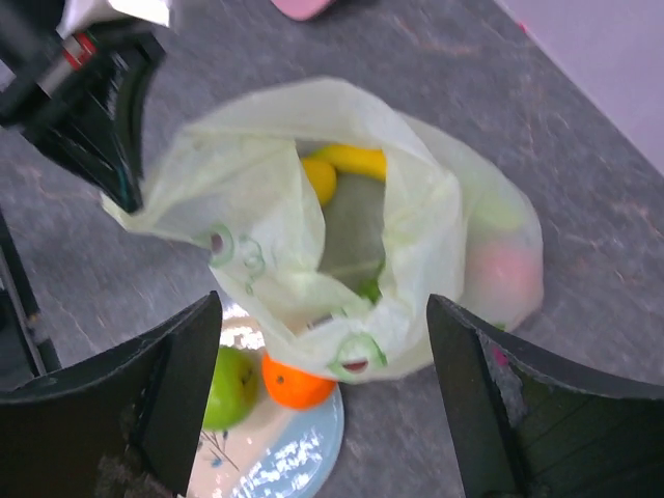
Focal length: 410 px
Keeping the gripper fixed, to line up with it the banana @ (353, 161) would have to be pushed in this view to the left.
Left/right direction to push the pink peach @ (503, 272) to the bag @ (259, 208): left.
